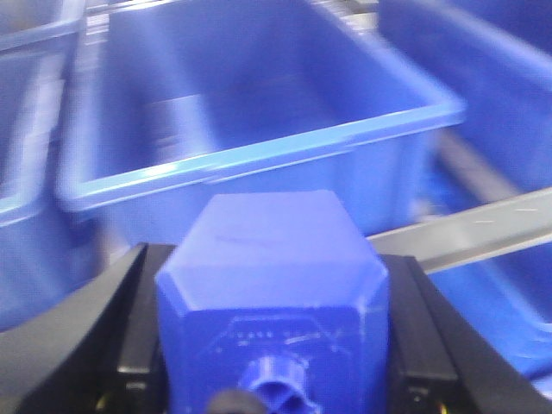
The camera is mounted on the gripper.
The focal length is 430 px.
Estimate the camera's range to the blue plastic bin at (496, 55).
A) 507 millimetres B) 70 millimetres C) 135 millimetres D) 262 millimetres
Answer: A) 507 millimetres
